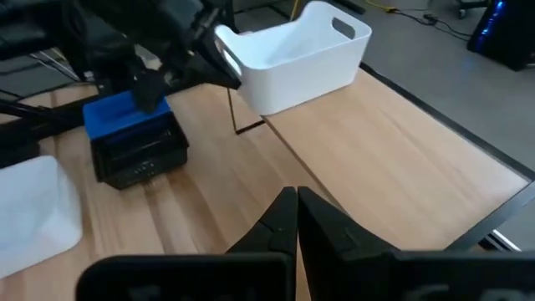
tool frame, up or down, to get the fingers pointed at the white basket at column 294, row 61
up
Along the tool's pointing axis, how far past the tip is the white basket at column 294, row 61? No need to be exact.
around 0.27 metres
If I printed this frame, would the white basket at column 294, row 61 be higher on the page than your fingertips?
yes
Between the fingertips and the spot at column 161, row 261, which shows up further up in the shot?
the fingertips
